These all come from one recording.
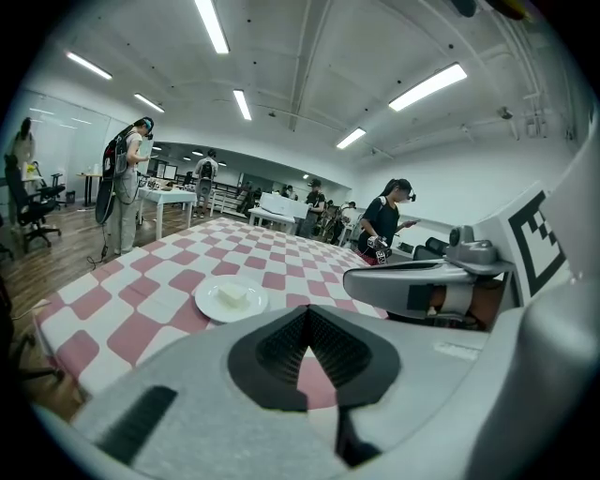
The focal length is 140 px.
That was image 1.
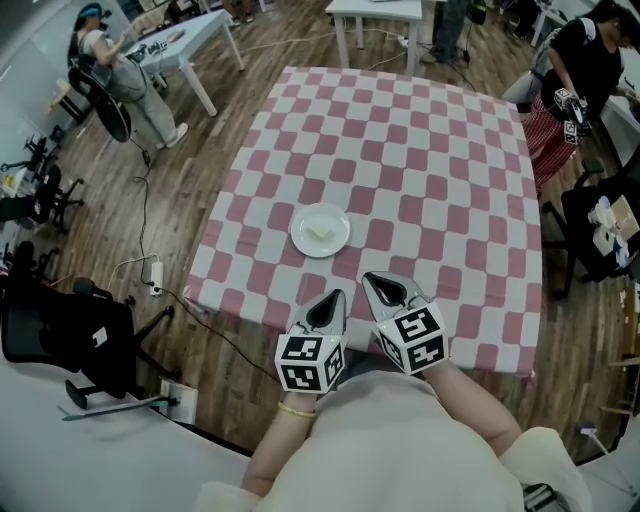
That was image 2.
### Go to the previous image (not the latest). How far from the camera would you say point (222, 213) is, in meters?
4.11 m

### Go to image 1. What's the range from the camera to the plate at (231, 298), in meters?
0.27 m

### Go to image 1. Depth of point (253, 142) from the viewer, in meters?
3.79 m

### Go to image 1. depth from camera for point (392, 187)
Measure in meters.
1.23 m

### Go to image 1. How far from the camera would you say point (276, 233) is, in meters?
0.90 m

